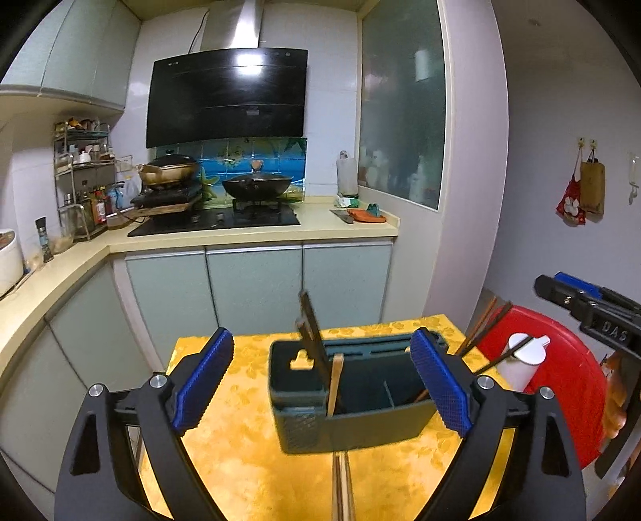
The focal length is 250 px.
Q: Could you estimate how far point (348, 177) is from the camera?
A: 1.300 m
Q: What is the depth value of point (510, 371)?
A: 0.467 m
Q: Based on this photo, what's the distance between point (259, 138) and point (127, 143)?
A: 0.823 m
